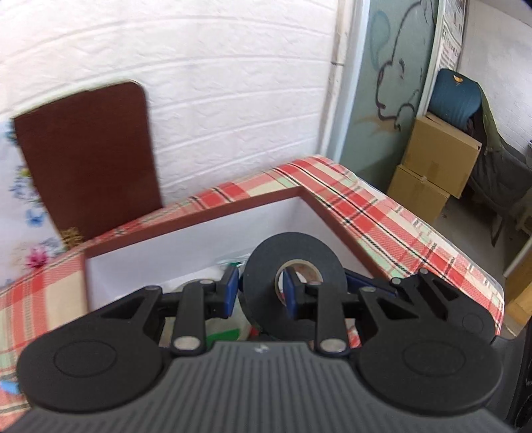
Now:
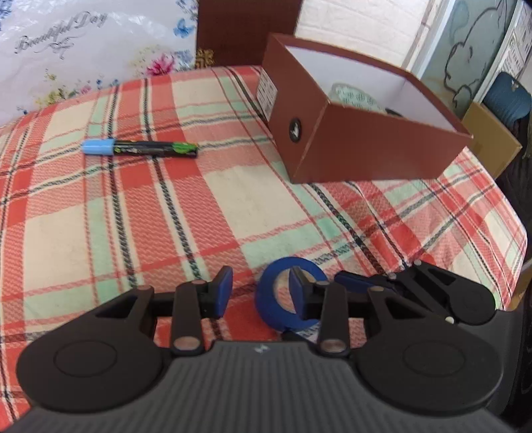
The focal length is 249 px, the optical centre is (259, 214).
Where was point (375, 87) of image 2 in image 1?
[256, 228]
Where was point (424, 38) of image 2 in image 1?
[340, 80]
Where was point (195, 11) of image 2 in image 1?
[36, 197]
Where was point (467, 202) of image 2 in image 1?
hidden
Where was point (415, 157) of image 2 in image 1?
hidden
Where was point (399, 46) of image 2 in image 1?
[309, 105]
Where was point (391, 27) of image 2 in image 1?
[291, 88]
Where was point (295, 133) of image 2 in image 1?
hidden
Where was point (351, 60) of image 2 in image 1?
[202, 222]
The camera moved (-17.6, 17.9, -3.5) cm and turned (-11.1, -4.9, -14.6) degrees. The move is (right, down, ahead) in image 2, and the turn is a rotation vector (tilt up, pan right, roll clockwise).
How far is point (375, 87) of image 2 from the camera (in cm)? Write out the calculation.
Match in image 1: (256, 228)
Lens distortion: too large to triangulate
Depth by eye ~ 36.0 cm
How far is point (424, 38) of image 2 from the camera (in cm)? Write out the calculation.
Match in image 1: (340, 80)
Lens distortion: too large to triangulate
Depth by eye ~ 51.0 cm
